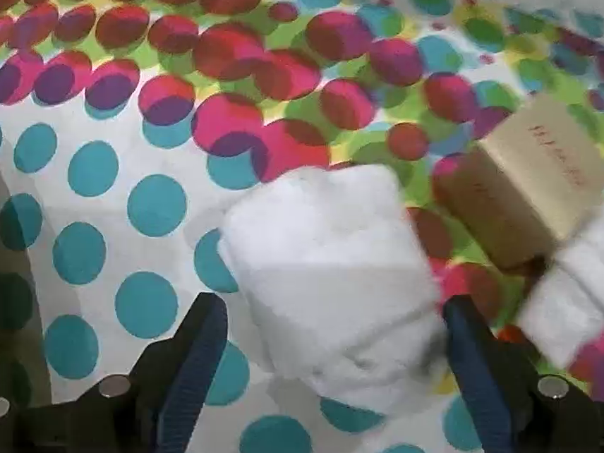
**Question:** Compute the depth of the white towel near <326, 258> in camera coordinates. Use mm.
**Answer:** Roughly 109 mm.

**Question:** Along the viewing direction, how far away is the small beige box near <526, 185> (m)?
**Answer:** Roughly 0.130 m.

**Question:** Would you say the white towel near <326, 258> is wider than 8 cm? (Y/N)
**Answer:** N.

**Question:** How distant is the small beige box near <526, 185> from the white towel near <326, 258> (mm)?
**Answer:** Roughly 70 mm.

